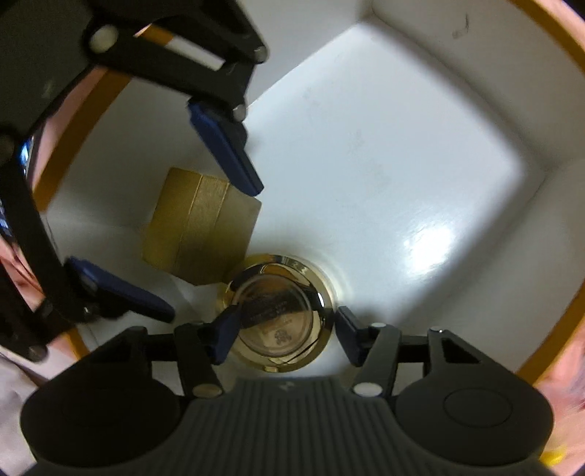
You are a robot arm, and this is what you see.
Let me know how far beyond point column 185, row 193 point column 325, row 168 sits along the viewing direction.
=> 4.0 cm
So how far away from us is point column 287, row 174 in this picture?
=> 17.1 cm
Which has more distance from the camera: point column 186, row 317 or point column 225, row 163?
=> Point column 186, row 317
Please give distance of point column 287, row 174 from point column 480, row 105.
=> 15.5 cm
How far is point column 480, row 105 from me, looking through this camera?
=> 14.4 cm
